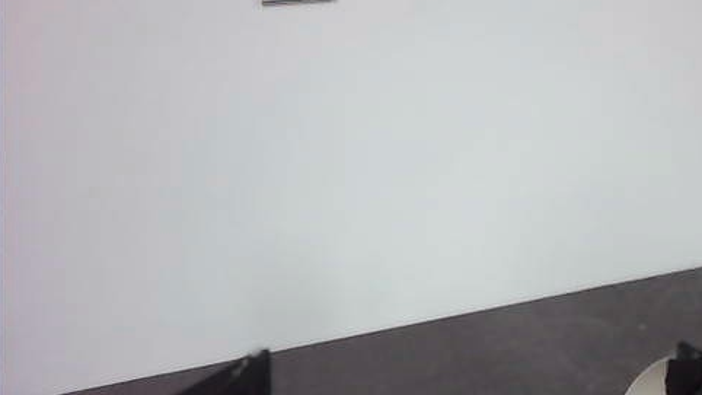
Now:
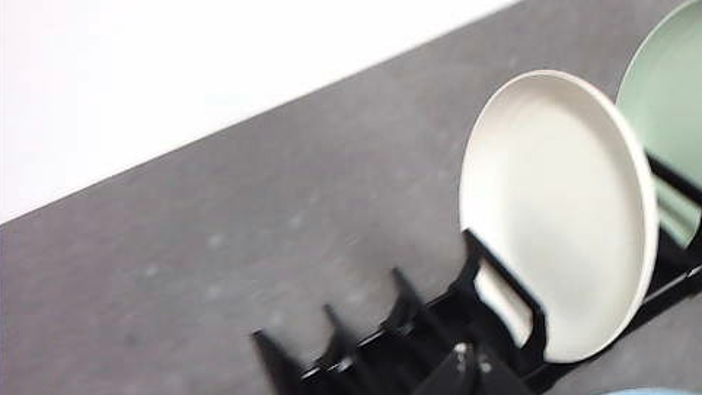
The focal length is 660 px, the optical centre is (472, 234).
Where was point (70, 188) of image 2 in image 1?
[271, 348]
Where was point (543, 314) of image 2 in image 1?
out of view
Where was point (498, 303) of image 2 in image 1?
out of view
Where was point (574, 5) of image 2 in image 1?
[697, 292]
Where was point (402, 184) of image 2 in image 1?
out of view
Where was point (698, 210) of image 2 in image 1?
out of view
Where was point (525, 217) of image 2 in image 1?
out of view
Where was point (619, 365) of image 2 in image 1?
out of view
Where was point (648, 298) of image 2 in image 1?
out of view
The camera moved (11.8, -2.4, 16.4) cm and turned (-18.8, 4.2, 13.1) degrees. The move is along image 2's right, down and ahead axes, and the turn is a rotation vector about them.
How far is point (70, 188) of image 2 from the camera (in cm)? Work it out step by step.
In image 1: (271, 348)
Lens distortion: small
Without the rotation = (271, 348) rotated by (18.8, -4.2, -13.1) degrees = (227, 180)
Disparity in x = 227 - 70 = 157 px
Pixels from centre = 227 - 472 = -245 px
Depth = (focal length * move right - pixels from centre * move ahead) / disparity = (660 * 11.8 - (-245) * 16.4) / 157 = (7788 - (-4018)) / 157 = 11806 / 157 = 75.2 cm
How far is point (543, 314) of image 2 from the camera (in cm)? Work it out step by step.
In image 1: out of view, so can't triangulate
Depth ~ 44.4 cm
